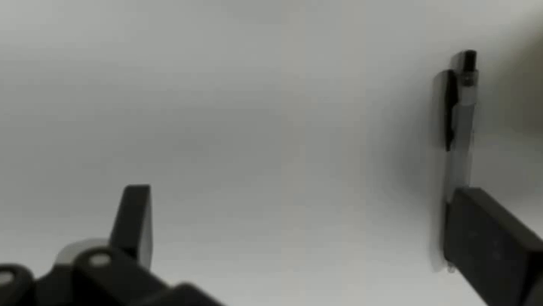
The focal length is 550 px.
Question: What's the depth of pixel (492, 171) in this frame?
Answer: Its depth is about 33.0 centimetres.

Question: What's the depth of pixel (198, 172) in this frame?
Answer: Its depth is about 33.0 centimetres.

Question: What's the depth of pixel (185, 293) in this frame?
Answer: Its depth is about 9.6 centimetres.

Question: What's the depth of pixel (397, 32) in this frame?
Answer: Its depth is about 29.1 centimetres.

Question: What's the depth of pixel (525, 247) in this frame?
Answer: Its depth is about 13.5 centimetres.

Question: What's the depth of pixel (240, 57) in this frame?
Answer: Its depth is about 29.6 centimetres.

